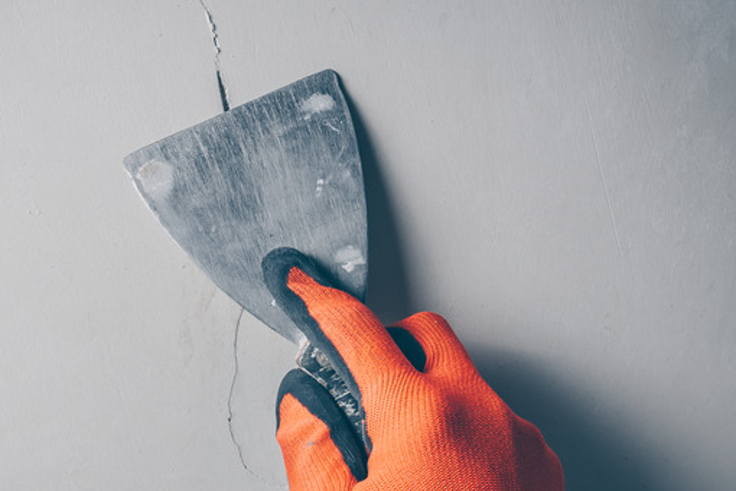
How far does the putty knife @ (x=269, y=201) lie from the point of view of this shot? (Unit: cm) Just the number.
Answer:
32
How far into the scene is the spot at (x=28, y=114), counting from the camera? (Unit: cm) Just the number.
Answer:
31
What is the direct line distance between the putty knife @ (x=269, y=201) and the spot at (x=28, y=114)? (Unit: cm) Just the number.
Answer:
11
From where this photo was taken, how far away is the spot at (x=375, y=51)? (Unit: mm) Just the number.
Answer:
323
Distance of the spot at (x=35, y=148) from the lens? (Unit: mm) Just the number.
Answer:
311
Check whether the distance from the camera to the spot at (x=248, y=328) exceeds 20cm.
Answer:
yes
